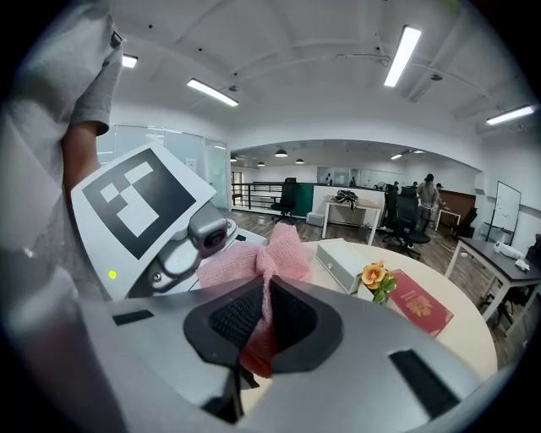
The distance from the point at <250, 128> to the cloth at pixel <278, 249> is 14.0 feet.
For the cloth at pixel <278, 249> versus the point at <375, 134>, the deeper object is the point at <375, 134>.
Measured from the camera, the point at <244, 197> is 15.6 feet away.
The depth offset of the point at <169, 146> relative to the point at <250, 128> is -3.7 feet.
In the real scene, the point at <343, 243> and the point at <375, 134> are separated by 10.9 feet, point to point.
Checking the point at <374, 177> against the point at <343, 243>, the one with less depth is the point at <343, 243>.
